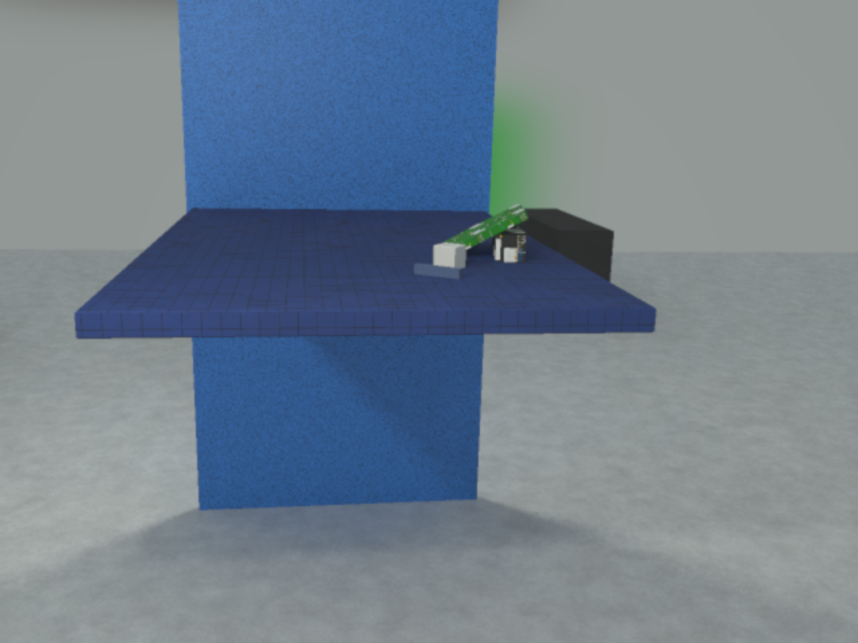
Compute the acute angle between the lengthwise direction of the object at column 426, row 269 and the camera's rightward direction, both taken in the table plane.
~26°.
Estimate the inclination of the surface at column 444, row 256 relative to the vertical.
~0°.
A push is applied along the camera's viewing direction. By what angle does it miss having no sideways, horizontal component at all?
~76°.
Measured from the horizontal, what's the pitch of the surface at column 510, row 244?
~90°.
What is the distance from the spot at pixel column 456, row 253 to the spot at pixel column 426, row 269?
~2 in.
